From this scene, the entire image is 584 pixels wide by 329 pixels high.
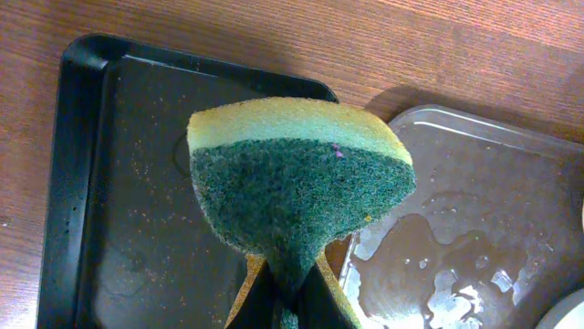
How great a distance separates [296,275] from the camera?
0.078m

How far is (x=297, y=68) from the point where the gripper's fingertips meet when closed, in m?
0.188

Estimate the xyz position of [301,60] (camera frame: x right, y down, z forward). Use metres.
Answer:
(0.007, -0.086, 0.244)

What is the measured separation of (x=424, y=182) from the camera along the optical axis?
0.886ft

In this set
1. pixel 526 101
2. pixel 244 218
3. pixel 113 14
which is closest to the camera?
pixel 244 218

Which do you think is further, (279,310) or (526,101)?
(526,101)

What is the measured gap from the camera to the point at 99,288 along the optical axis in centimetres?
25.1

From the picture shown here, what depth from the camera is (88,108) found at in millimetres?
220

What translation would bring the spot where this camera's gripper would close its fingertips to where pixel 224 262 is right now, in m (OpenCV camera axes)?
(-0.059, 0.052, 0.165)

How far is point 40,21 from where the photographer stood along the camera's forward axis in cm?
22.0

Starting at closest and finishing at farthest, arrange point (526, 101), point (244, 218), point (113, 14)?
1. point (244, 218)
2. point (113, 14)
3. point (526, 101)

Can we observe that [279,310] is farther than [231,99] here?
No

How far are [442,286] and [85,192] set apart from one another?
1.085 ft

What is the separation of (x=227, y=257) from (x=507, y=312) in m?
0.289

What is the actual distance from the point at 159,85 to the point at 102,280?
0.563 feet

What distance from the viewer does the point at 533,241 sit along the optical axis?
292mm

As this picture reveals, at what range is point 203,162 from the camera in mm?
72

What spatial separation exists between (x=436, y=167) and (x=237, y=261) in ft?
0.650

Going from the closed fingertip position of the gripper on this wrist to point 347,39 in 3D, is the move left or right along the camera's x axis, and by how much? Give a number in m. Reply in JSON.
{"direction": "right", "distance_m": 0.046}

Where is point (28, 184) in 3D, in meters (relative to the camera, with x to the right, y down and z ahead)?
(-0.212, 0.015, 0.235)

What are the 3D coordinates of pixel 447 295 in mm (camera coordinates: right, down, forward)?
(152, 128, 290)

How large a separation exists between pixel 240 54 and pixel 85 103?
0.397ft

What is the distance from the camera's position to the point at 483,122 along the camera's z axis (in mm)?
267

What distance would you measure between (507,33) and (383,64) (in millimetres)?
118

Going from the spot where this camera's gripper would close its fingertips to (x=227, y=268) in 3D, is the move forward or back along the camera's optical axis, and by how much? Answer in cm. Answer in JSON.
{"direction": "forward", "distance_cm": 16.6}

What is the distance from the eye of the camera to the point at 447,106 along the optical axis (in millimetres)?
263
